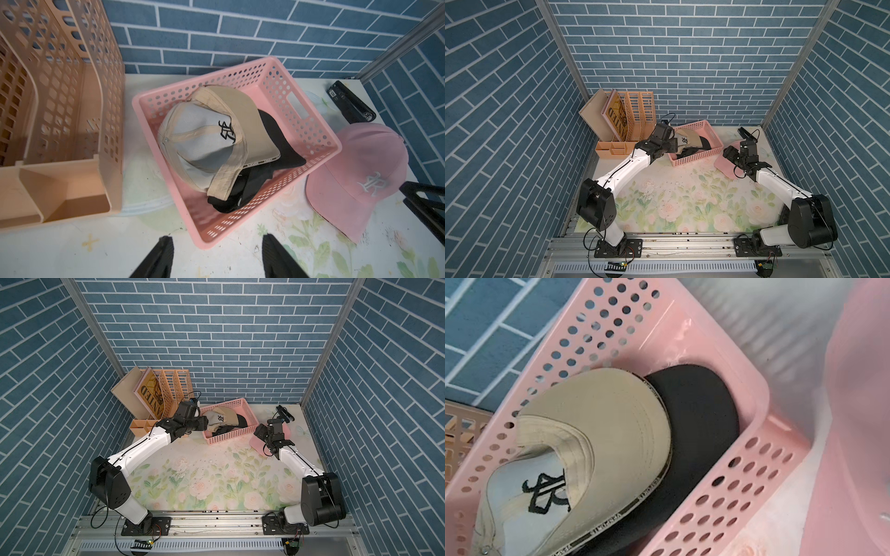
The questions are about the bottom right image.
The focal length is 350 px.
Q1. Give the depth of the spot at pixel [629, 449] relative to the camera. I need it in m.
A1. 0.308 meters

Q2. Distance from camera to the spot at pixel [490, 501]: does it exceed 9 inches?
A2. yes

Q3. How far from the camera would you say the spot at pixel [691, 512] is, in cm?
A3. 21.5 centimeters

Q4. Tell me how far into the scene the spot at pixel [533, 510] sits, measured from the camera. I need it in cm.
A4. 33.4 centimeters

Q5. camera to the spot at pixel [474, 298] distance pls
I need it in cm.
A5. 47.4 centimeters

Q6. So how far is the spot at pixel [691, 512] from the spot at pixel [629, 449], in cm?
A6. 10.6 centimeters

